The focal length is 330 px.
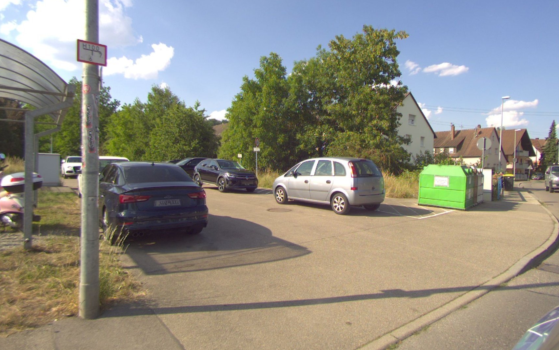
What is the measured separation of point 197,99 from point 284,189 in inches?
1370

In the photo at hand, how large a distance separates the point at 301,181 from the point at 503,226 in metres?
5.42

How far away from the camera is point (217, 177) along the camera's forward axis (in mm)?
14831

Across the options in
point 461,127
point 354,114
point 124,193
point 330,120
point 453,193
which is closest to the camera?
point 124,193

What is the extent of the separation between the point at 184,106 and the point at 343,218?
42866 millimetres

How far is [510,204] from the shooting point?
12.7 meters

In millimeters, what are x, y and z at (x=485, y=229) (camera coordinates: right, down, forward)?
(4726, 1198, 7532)

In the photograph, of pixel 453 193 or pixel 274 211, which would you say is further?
pixel 453 193

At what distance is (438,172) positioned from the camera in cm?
1135

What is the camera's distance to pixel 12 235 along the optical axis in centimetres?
573

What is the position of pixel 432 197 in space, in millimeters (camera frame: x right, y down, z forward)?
(5384, 744, 11531)

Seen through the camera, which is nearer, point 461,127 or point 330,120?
point 330,120

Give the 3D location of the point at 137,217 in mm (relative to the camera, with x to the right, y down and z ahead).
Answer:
(-2274, 651, 5210)

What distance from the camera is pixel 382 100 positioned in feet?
79.0

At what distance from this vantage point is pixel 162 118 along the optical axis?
141 feet

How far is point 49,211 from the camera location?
8435 millimetres

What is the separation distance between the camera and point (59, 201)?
399 inches

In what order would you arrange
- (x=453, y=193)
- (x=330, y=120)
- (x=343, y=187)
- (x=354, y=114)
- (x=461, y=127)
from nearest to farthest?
(x=343, y=187)
(x=453, y=193)
(x=354, y=114)
(x=330, y=120)
(x=461, y=127)

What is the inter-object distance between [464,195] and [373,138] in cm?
1236

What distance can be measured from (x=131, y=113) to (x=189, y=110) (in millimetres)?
13928

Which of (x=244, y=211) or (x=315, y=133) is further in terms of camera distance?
(x=315, y=133)

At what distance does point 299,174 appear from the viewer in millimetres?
10607

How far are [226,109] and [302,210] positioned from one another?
2097 cm
